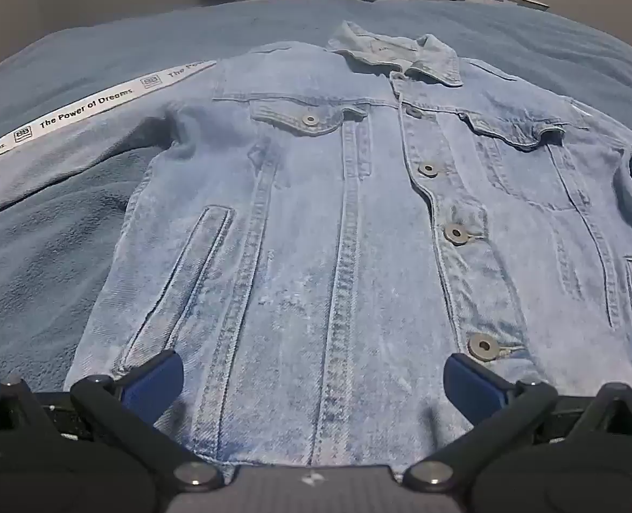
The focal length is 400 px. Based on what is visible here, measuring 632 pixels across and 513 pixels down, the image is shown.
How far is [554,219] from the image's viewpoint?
31.5cm

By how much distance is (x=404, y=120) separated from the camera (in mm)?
407

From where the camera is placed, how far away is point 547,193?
0.347 m

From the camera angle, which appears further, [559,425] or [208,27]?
[208,27]

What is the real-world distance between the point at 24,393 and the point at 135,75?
572 millimetres

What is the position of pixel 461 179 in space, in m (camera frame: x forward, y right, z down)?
(0.340, 0.130, -0.068)

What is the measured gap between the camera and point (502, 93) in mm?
475

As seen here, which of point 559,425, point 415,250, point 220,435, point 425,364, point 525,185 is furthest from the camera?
point 525,185

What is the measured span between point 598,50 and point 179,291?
0.921 m

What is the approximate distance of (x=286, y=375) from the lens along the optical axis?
0.594 feet

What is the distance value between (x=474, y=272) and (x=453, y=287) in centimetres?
2.2

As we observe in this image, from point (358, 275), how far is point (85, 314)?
0.578 feet

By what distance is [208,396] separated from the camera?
0.567 feet

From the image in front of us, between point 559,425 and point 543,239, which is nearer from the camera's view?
point 559,425

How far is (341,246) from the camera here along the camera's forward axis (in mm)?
253

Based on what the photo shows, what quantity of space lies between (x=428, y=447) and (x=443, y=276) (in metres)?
0.114

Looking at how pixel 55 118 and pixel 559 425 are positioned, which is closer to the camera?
pixel 559 425

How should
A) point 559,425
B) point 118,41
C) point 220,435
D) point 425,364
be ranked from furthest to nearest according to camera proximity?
point 118,41 > point 425,364 > point 220,435 > point 559,425

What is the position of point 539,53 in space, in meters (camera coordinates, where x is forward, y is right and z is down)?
(0.636, 0.447, -0.404)

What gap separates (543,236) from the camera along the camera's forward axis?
0.275m

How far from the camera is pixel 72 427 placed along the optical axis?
8.1 centimetres

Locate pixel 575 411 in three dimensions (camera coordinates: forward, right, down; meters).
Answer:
(0.078, 0.064, 0.038)

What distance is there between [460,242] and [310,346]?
136 mm
